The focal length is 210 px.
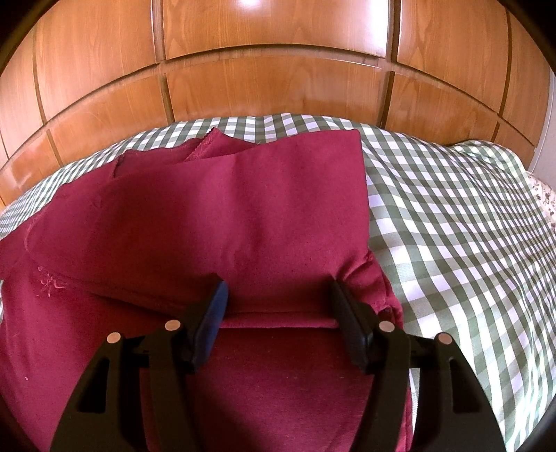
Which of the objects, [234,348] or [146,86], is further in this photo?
[146,86]

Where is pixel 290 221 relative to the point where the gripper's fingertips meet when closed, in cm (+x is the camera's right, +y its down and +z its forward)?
(0.8, -4.4, 0.3)

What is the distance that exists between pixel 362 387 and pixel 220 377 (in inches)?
2.78

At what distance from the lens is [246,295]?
11.5cm

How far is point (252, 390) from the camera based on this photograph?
0.270 feet

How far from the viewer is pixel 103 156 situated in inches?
11.24

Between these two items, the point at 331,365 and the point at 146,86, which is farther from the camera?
the point at 146,86

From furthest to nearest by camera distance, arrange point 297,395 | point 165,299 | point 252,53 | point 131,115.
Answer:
1. point 131,115
2. point 252,53
3. point 165,299
4. point 297,395

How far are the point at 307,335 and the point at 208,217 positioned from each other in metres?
0.096

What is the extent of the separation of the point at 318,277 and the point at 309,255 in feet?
0.047

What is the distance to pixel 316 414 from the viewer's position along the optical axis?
7.2 cm

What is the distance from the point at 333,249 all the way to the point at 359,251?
1.8 cm

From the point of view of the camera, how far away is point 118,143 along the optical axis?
327 millimetres

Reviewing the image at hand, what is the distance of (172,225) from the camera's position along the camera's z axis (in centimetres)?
13.6

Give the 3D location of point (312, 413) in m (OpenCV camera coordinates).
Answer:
(0.017, 0.085, 0.073)

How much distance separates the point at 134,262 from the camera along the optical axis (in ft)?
0.400

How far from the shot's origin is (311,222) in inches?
5.19

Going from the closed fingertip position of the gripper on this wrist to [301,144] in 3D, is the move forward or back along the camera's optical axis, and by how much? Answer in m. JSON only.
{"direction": "forward", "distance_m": 0.039}

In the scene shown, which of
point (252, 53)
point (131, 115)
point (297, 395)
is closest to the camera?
point (297, 395)

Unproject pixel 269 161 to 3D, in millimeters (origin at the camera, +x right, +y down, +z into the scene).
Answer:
(-5, -57, 162)

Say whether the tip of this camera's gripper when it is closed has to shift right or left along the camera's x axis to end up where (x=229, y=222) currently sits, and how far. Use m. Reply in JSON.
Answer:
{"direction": "left", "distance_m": 0.031}

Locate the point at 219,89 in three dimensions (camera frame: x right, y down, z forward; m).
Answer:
(-0.097, -0.250, 0.302)

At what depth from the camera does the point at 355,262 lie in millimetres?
122

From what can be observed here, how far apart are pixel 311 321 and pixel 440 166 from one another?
28.7 centimetres

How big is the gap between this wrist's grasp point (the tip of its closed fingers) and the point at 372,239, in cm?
8.2

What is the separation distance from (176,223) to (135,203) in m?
0.053

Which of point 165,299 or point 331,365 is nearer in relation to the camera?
point 331,365
